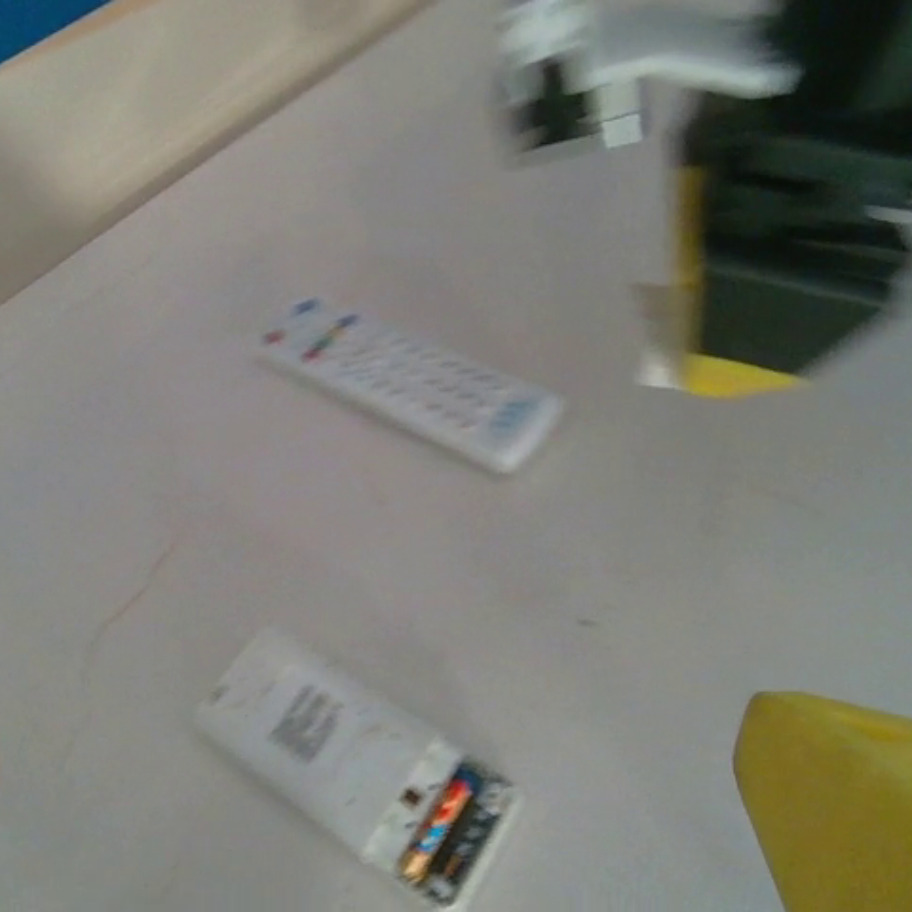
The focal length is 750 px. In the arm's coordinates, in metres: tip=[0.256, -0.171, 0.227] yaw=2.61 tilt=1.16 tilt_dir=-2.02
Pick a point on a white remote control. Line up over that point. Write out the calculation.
White remote control: at (320, 738)
Spot straight below the gripper: below the picture
Offset right in the picture ~ -0.055 m
Offset up in the picture ~ 0.070 m
Picture right, in the arm's axes = (cos(yaw), sin(yaw)) = (cos(2.61), sin(2.61)) = (-0.862, 0.507)
Picture up, in the arm's axes = (-sin(yaw), cos(yaw)) = (-0.507, -0.862)
Move = offset right * picture right + offset up * picture up = -0.055 * (-0.862, 0.507) + 0.070 * (-0.507, -0.862) = (0.012, -0.088) m
New position = tip + move = (0.256, -0.171) + (0.012, -0.088) = (0.268, -0.259) m
Distance to move = sqrt(0.012**2 + (-0.088)**2) = 0.089 m
Already lined up (within 0.02 m)? 0.089 >= 0.02, so no
